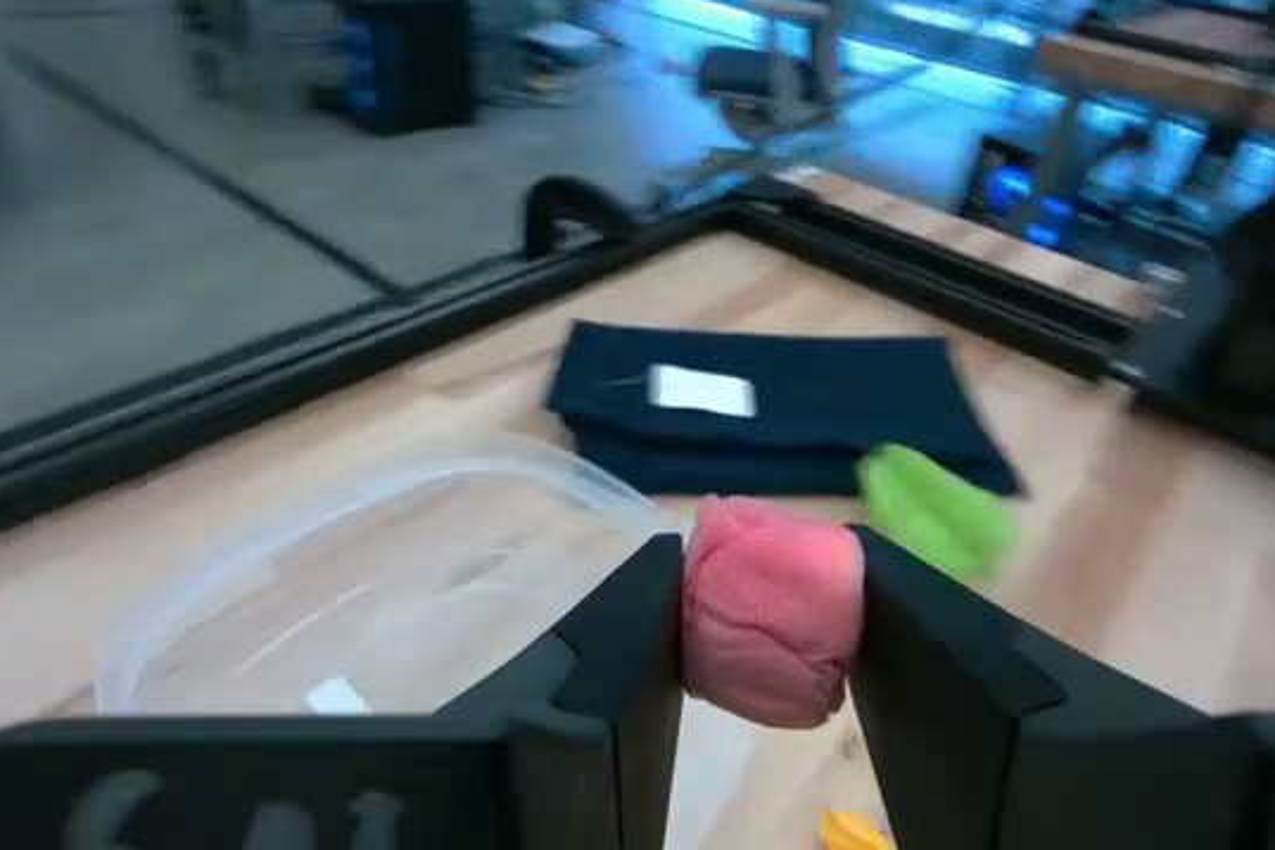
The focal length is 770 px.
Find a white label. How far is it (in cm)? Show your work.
Position in the image: (682, 388)
Opposite edges: (648, 383), (754, 398)
Apparent size = sqrt((754 - 648)^2 + (398 - 383)^2) = 107 px
Physical size: about 5.7 cm
Distance = focal length * physical size / apparent size = 770 * 5.7 / 107 = 41.0 cm
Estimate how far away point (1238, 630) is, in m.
0.329
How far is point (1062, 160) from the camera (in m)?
1.621
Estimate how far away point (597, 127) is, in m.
3.682
